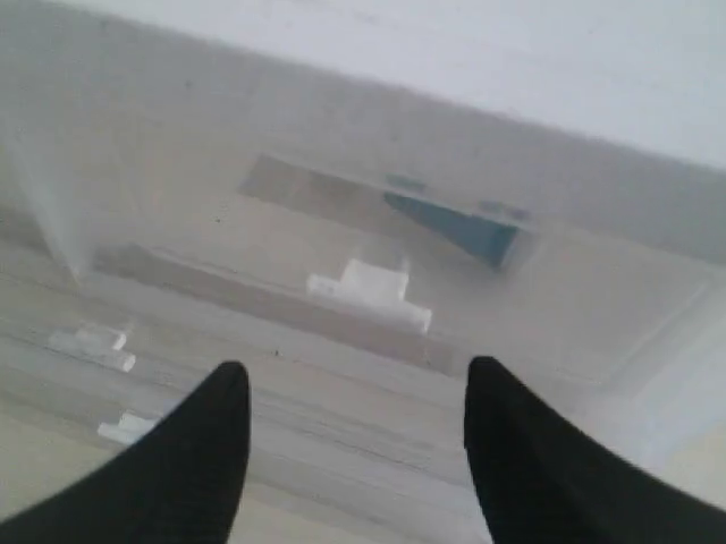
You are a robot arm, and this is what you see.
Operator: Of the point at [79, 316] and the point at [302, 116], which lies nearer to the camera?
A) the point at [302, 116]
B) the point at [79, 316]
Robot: A) the point at [302, 116]
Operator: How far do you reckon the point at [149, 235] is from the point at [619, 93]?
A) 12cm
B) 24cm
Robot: A) 12cm
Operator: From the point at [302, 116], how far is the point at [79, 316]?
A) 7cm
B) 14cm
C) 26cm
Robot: B) 14cm
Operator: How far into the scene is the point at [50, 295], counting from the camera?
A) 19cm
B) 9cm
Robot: A) 19cm
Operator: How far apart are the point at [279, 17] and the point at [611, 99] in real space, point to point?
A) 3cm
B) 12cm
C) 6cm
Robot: C) 6cm
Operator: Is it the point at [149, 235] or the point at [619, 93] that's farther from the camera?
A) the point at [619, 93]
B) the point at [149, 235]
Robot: B) the point at [149, 235]
